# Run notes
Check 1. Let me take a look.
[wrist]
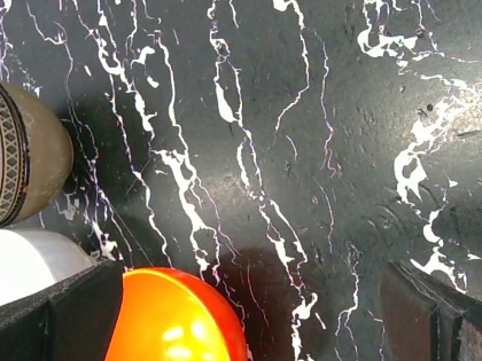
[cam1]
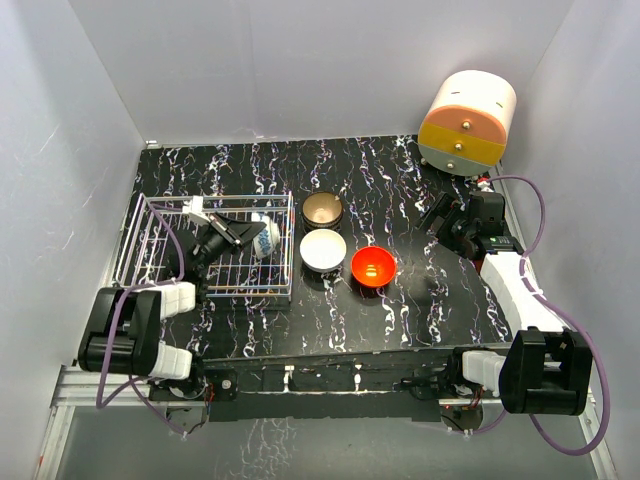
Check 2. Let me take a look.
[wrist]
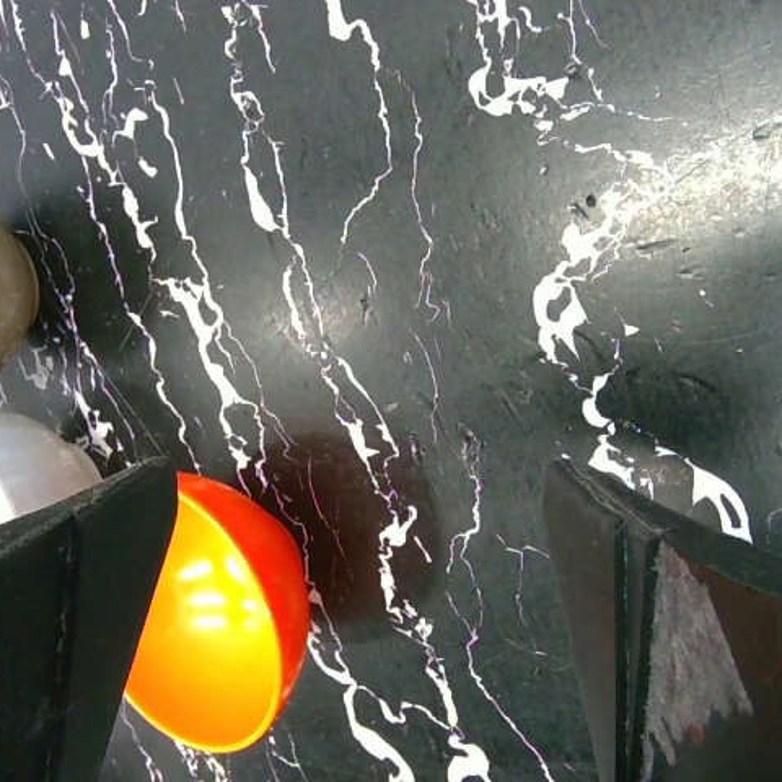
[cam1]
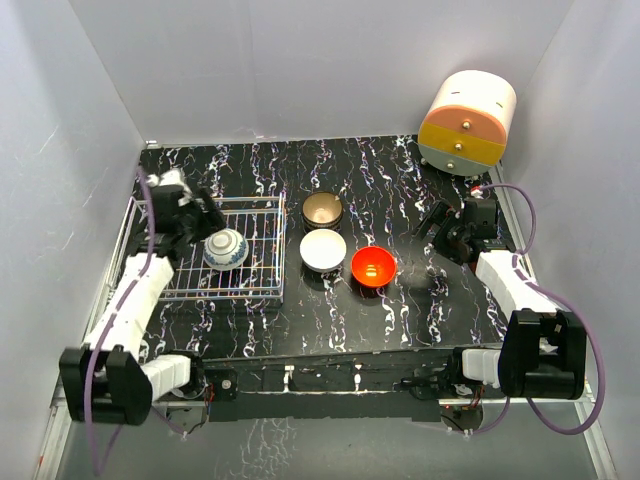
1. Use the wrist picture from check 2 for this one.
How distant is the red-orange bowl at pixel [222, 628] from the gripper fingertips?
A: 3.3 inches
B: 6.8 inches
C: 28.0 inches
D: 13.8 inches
B
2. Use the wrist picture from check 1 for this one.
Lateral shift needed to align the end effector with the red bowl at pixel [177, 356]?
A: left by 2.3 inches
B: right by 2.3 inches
A
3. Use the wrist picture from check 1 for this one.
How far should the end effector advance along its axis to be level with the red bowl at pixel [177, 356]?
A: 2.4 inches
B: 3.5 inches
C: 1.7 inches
C
